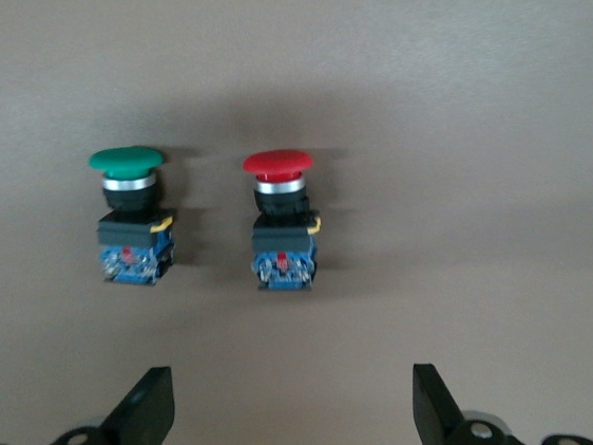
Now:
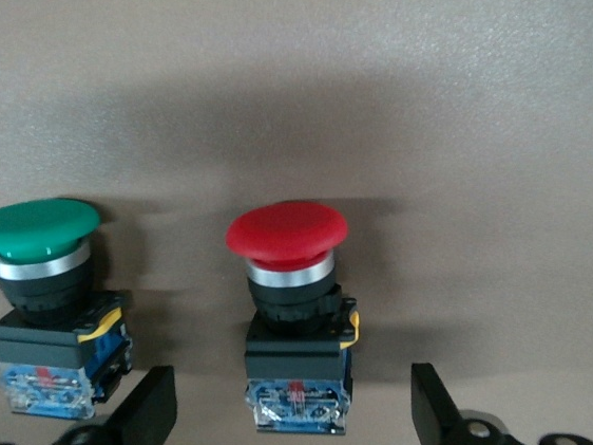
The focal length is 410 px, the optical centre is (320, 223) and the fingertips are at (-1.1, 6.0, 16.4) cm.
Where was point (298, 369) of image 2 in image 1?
[283, 245]
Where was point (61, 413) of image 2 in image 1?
[136, 280]
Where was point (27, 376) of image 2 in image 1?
[117, 255]
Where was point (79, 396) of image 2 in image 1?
[148, 268]
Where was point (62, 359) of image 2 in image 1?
[140, 242]
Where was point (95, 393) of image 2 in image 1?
[156, 269]
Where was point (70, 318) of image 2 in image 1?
[143, 219]
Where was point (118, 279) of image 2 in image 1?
[168, 201]
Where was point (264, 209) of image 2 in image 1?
[264, 152]
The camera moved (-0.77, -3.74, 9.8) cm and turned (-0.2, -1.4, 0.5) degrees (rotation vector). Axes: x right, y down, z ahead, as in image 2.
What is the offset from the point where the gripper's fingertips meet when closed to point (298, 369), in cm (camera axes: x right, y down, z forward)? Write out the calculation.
In image 1: (283, 245)
Lens distortion: small
With the camera's turn undone = (283, 245) rotated by (0.2, 1.4, -0.5) degrees = (293, 244)
Shift in y = 244 - 369 = -125 px
Pixels from centre = 244 - 223 = 21 px
Depth = (focal length · move down - pixels from centre · move ahead) / shift = (410 · (-3.74) - 21 · 9.8) / (-125) = (-1533.4 - 205.8) / (-125) = -1739.2 / (-125) = 13.9 cm
Right of the camera = (x - centre x) · depth / focal length = (298 - 320) · 13.9 / 410 = -0.7 cm
Down from the camera = (y - centre y) · depth / focal length = (369 - 223) · 13.9 / 410 = 4.9 cm
Offset = (right, down, depth) - fingertips = (-0.7, 4.9, 13.9) - (-1.1, 6.0, 16.4) = (0.4, -1.1, -2.5) cm
Would the fingertips close on that exact spot? maybe
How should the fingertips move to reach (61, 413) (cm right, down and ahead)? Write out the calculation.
In image 1: (136, 280)
Lens distortion: small
With the camera's turn undone = (136, 280) rotated by (0.2, 1.4, -0.5) degrees = (148, 279)
Shift in y = 279 - 413 = -134 px
Pixels from centre = 279 - 223 = 56 px
Depth = (focal length · move down - pixels from centre · move ahead) / shift = (410 · (-3.74) - 56 · 9.8) / (-134) = (-1533.4 - 548.8) / (-134) = -2082.2 / (-134) = 15.5 cm
Right of the camera ≈ -9.9 cm
Down from the camera ≈ 7.3 cm
Offset = (right, down, depth) - fingertips = (-9.9, 7.3, 15.5) - (-1.1, 6.0, 16.4) = (-8.8, 1.3, -0.9) cm
Would the fingertips close on that exact spot? no
